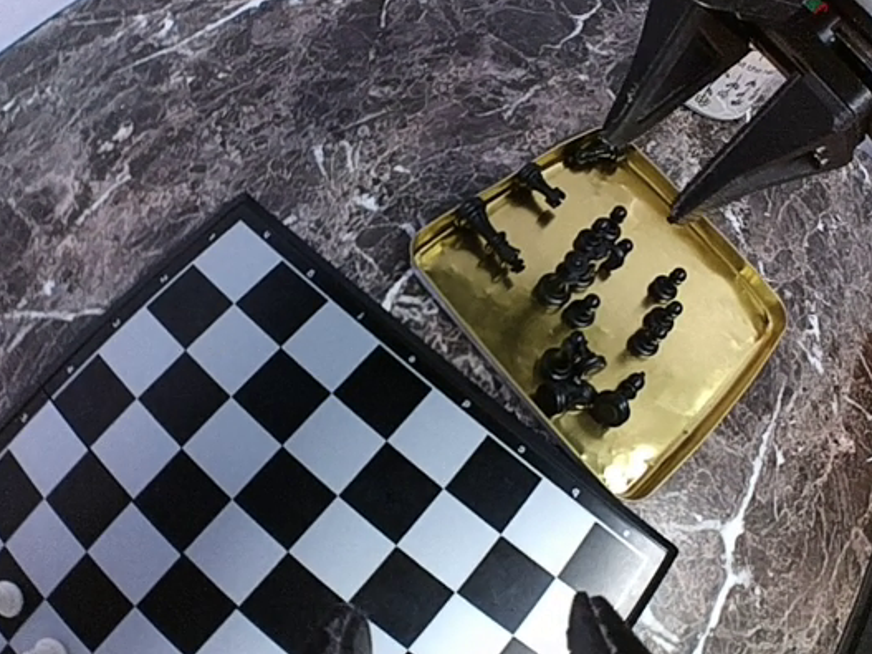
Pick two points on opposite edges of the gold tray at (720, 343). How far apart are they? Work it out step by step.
Physical span ≈ 18.1 cm
Edge pixels: (500, 183), (720, 422)
Span in pixels = sqrt((720 - 500)^2 + (422 - 183)^2) = 325 px
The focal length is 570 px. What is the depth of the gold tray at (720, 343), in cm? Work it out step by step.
Depth = focal length * physical span / span in pixels = 570 * 18.1 / 325 = 31.7 cm
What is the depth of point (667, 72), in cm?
18.8
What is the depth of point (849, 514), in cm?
28.1
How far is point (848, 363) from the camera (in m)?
0.326
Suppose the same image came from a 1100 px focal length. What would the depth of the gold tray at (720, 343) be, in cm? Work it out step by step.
Depth = focal length * physical span / span in pixels = 1100 * 18.1 / 325 = 61.3 cm
